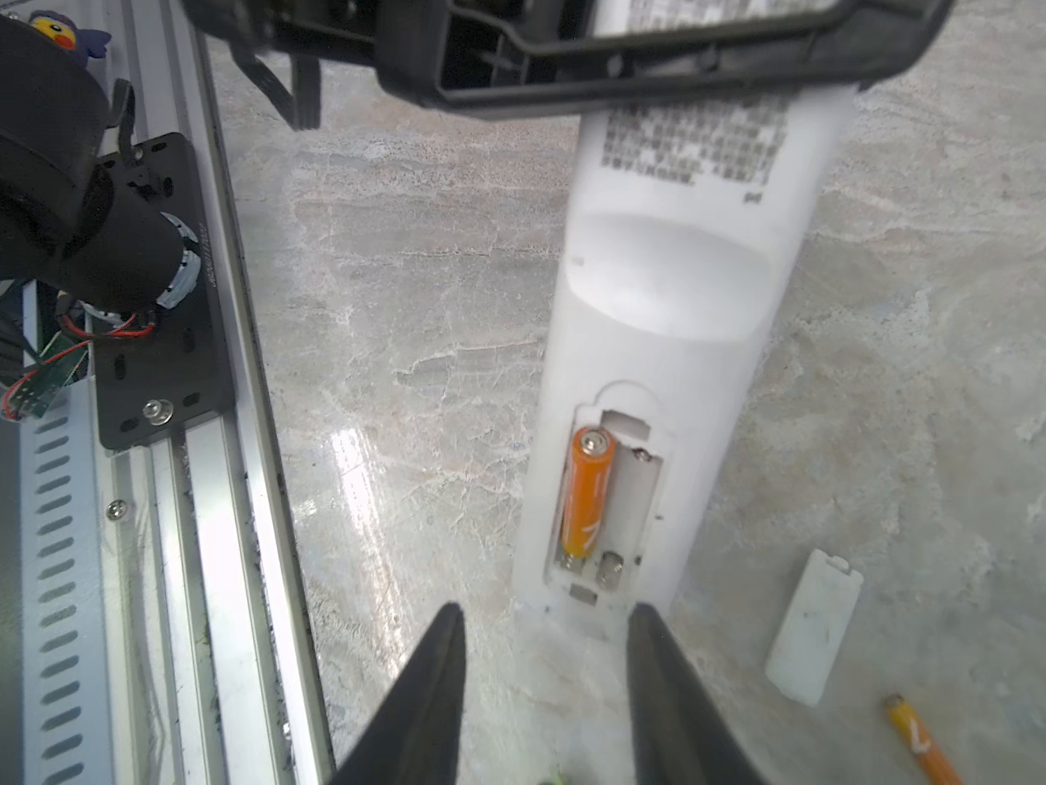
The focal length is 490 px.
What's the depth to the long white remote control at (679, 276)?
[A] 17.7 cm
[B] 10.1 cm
[B]
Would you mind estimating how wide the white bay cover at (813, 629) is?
2.7 cm
